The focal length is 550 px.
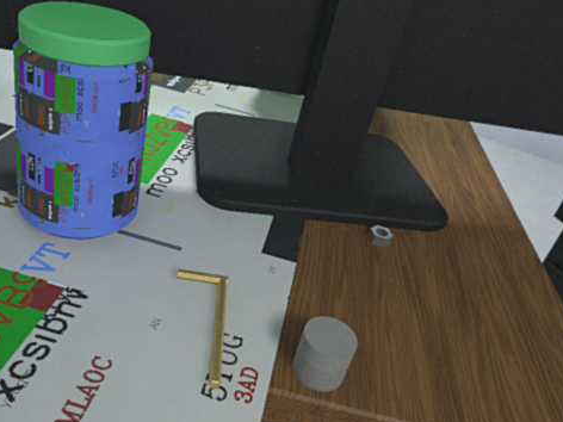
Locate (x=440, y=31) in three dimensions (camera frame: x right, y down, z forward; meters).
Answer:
(0.130, -0.147, 0.454)

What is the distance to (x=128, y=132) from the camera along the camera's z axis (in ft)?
1.07

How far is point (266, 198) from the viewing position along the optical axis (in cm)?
43.4

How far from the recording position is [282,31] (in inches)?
17.02

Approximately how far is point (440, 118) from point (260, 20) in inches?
14.71

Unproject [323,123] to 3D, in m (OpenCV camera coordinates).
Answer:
(0.034, -0.072, 0.454)

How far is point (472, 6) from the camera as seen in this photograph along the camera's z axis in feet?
1.46

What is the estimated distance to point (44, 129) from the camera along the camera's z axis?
12.09 inches

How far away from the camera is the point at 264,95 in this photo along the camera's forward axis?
0.65 metres

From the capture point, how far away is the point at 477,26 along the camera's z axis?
0.46 meters

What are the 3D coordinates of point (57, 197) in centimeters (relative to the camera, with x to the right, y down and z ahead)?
(-13.7, -0.8, 33.0)

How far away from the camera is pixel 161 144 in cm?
49.0

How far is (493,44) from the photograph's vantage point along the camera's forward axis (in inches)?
18.42
